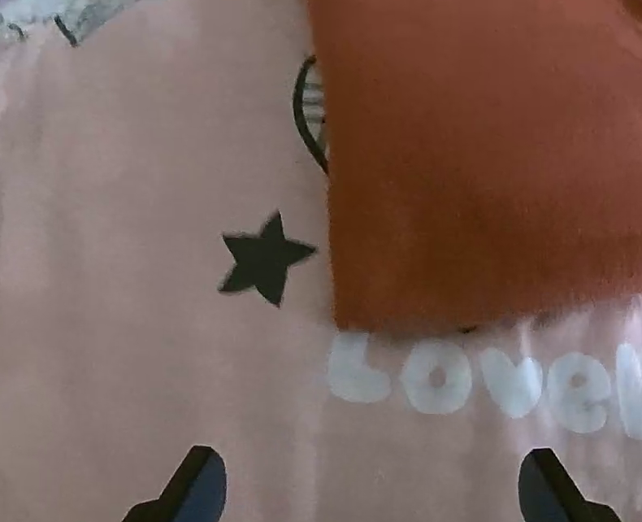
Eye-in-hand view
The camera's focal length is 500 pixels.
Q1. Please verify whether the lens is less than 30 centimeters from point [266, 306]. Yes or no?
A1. yes

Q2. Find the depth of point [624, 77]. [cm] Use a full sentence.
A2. From the lens, point [624, 77] is about 21.6 centimeters away.

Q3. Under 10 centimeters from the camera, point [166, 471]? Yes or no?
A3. no

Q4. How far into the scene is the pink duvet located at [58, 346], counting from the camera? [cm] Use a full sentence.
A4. Measured from the camera, the pink duvet located at [58, 346] is 21.4 centimeters away.

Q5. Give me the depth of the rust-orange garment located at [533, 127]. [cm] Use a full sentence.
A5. In this image, the depth of the rust-orange garment located at [533, 127] is roughly 20.0 centimeters.

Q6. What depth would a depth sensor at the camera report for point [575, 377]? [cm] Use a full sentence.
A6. Point [575, 377] sits 18.0 centimeters from the camera.

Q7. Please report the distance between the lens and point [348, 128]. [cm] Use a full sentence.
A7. Point [348, 128] is at a depth of 21.1 centimeters.

